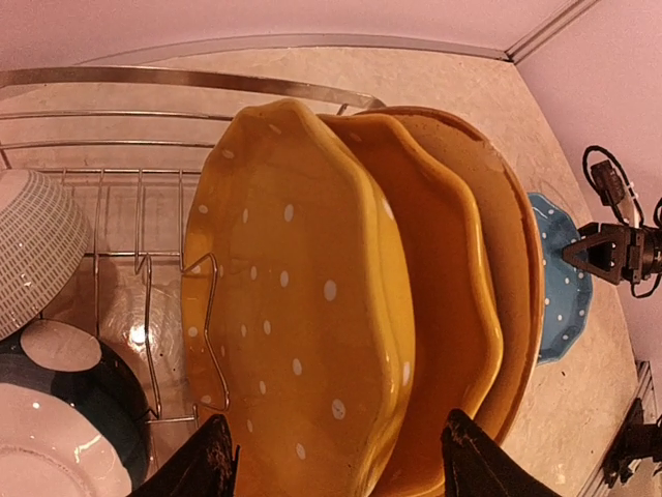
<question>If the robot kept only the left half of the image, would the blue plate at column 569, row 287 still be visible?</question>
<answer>no</answer>
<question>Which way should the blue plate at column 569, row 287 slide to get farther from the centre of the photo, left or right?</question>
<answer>right</answer>
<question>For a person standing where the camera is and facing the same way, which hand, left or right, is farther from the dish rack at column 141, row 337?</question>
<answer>right</answer>
